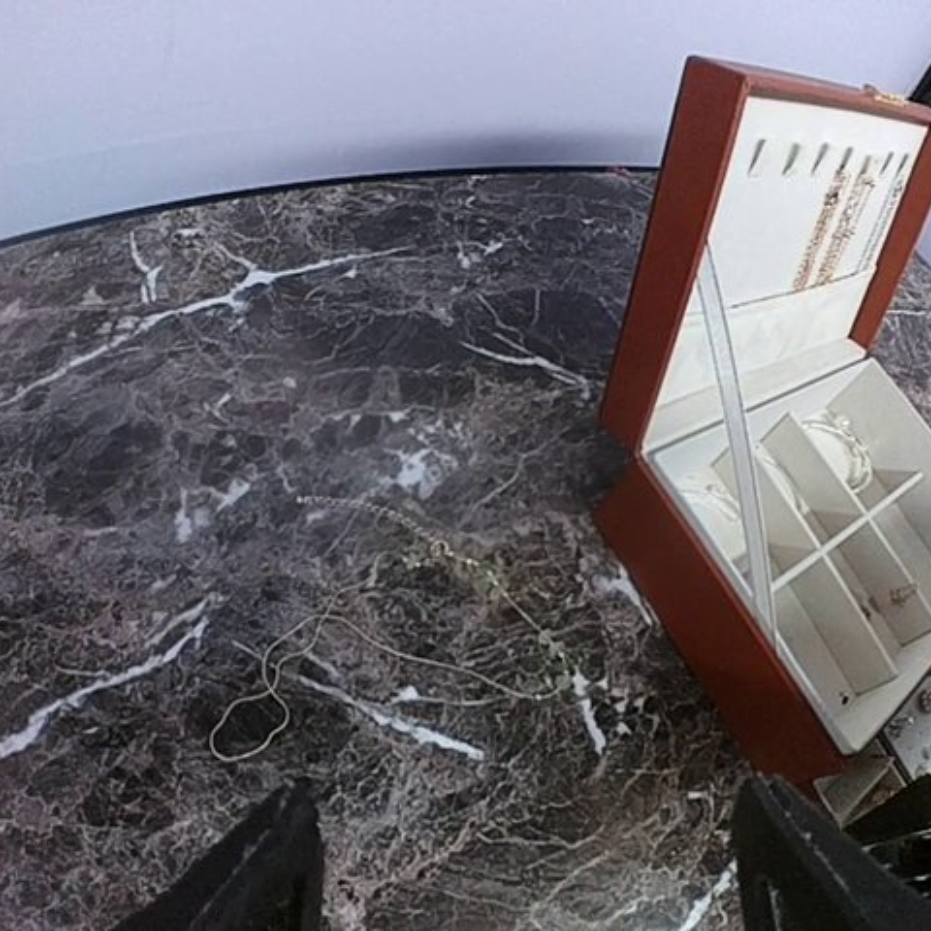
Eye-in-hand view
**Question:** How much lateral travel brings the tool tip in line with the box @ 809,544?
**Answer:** Around 155 mm right.

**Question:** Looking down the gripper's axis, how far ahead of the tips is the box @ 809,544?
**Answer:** 227 mm more.

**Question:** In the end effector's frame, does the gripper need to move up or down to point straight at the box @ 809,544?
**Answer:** Go down.

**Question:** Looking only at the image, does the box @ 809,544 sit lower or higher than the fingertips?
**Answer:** In the image, the box @ 809,544 appears higher than the fingertips.

